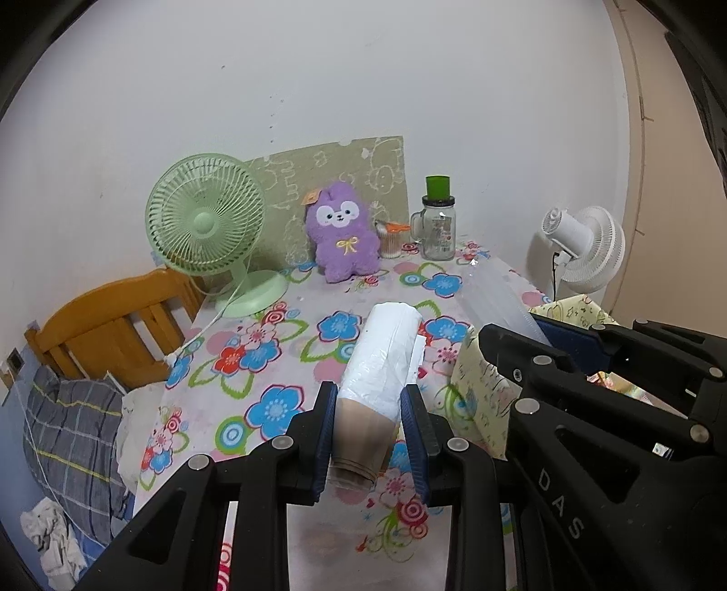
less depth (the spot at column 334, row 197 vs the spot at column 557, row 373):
The spot at column 557, row 373
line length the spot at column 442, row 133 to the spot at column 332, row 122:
10.8 inches
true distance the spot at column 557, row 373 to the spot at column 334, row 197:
23.3 inches
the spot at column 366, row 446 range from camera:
3.8 inches
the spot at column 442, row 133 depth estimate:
22.6 inches
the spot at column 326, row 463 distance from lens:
3.1 inches
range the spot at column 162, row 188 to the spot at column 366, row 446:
18.3 inches
